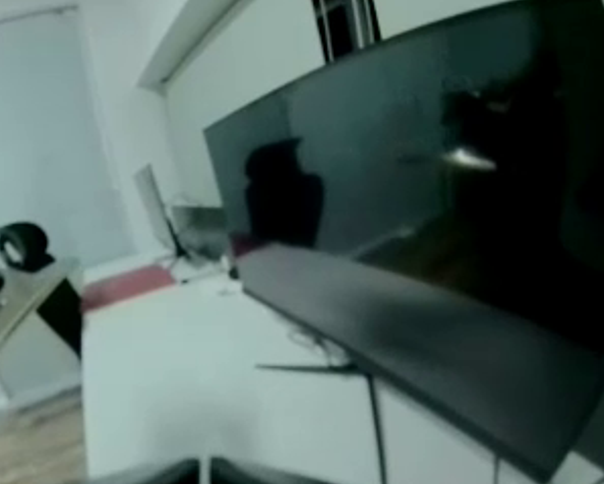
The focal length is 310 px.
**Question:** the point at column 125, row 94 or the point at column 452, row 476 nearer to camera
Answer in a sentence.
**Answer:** The point at column 452, row 476 is closer to the camera.

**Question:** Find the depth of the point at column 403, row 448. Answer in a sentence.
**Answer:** The point at column 403, row 448 sits about 14.6in away.

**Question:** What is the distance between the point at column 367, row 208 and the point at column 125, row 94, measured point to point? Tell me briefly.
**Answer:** ~75.3in

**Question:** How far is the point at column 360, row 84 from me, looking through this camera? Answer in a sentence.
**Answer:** I'd say 11.3in.

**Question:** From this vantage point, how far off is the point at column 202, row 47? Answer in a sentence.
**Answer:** I'd estimate 50.0in.

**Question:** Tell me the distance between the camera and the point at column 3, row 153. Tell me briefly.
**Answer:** Depth: 48.1in.

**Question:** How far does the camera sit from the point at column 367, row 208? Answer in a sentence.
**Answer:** The point at column 367, row 208 sits about 13.0in away.

